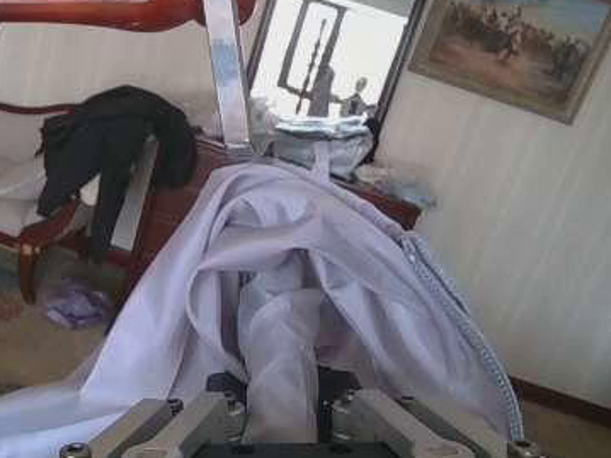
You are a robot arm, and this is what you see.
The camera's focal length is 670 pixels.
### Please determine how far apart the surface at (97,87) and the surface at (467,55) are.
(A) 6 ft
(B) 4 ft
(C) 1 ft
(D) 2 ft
A

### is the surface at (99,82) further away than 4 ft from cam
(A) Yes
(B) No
A

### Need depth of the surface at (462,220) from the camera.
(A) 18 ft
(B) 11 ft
B

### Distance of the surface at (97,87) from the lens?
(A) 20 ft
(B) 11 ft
B

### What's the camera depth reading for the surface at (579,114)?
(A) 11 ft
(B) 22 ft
A

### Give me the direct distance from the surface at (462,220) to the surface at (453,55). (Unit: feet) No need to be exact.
3 ft

